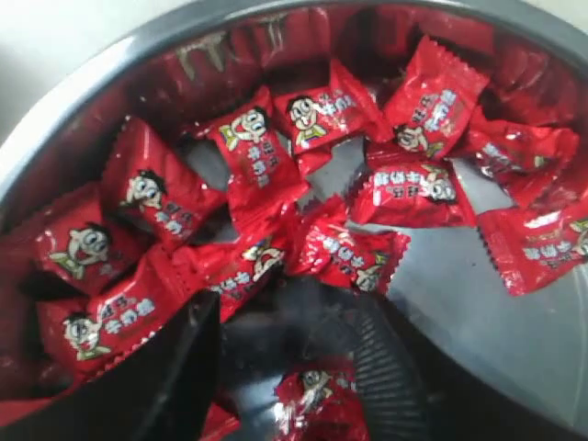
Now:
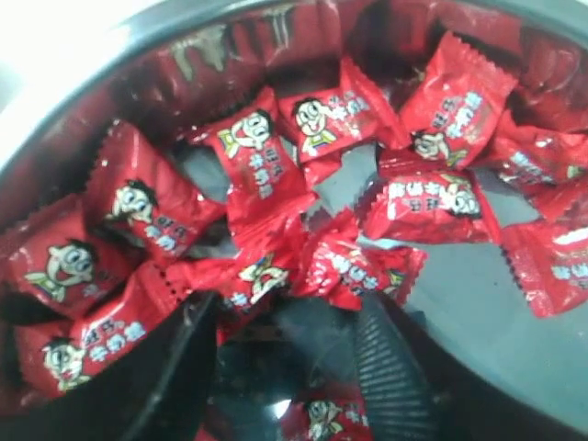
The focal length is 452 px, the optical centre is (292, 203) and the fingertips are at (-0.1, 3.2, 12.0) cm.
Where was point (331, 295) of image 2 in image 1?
[322, 273]
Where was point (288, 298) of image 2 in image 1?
[285, 276]
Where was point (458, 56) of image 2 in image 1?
[435, 58]
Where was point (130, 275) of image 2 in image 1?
[140, 256]
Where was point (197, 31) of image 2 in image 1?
[199, 37]
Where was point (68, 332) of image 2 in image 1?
[86, 307]
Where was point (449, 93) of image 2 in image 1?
[427, 91]
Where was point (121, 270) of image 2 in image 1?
[133, 252]
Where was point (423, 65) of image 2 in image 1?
[404, 66]
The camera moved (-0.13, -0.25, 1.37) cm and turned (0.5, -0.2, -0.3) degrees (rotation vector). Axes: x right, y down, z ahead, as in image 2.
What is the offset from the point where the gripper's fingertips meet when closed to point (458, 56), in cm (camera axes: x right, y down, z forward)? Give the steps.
In image 1: (435, 58)
Lens distortion: small
Without the rotation = (435, 58) rotated by (-0.5, 0.2, 0.3) degrees = (437, 63)
Disparity in x = 437 - 458 = -21 px
Pixels from centre = 437 - 292 = 145 px
Depth = (focal length * move right - pixels from centre * move ahead) / disparity = (452 * (-0.13) - 145 * 1.37) / (-21) = (-58.76 - 198.65) / (-21) = -257.41 / (-21) = 12.3 cm
Right of the camera = (x - centre x) * depth / focal length = (458 - 292) * 12.3 / 452 = 4.5 cm
Down from the camera = (y - centre y) * depth / focal length = (56 - 203) * 12.3 / 452 = -4.0 cm
From the fingertips = (right, down, depth) - fingertips = (4.5, -4.0, 12.3) - (-0.1, 3.2, 12.0) = (4.6, -7.2, 0.3) cm
Would the fingertips close on that exact spot? no
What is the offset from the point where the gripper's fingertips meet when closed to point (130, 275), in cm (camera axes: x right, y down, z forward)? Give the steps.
In image 1: (140, 256)
Lens distortion: small
Without the rotation = (140, 256) rotated by (-0.5, 0.2, 0.3) degrees = (141, 259)
Disparity in y = 259 - 275 = -16 px
Pixels from centre = 259 - 203 = 56 px
Depth = (focal length * move down - pixels from centre * move ahead) / disparity = (452 * (-0.25) - 56 * 1.37) / (-16) = (-113 - 76.72) / (-16) = -189.72 / (-16) = 11.9 cm
Right of the camera = (x - centre x) * depth / focal length = (130 - 292) * 11.9 / 452 = -4.3 cm
Down from the camera = (y - centre y) * depth / focal length = (275 - 203) * 11.9 / 452 = 1.9 cm
From the fingertips = (right, down, depth) - fingertips = (-4.3, 1.9, 11.9) - (-0.1, 3.2, 12.0) = (-4.2, -1.3, -0.1) cm
Would the fingertips close on that exact spot? maybe
